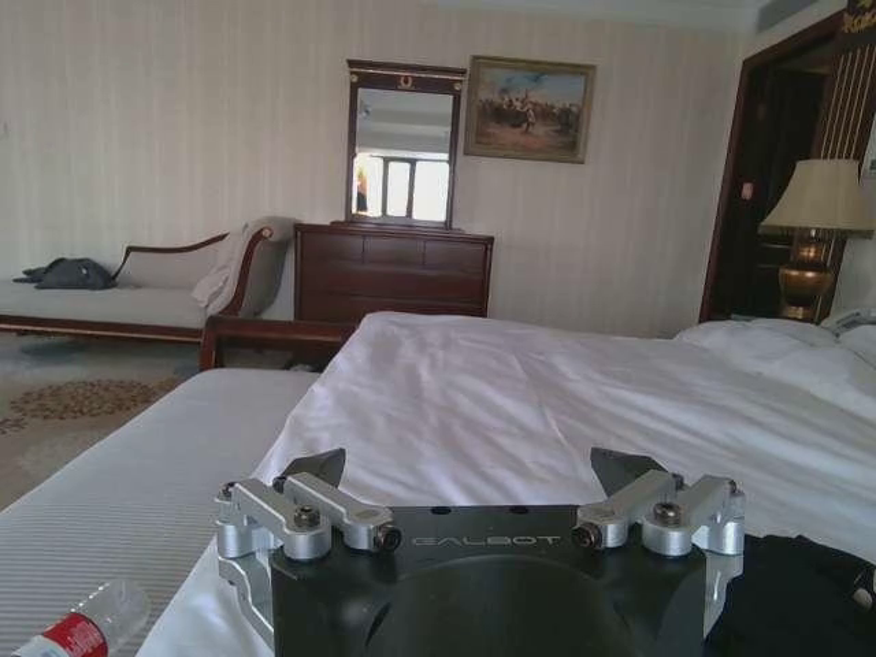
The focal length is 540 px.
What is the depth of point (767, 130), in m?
3.328
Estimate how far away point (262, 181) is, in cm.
348.3
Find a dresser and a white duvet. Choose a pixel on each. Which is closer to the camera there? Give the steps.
Dresser: pixel (357, 270), depth ≈ 315.9 cm
White duvet: pixel (448, 409), depth ≈ 92.1 cm
Comparison: 92.1 < 315.9
Answer: white duvet
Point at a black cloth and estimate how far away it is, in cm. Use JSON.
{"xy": [791, 605], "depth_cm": 46.1}
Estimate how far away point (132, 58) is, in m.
3.295
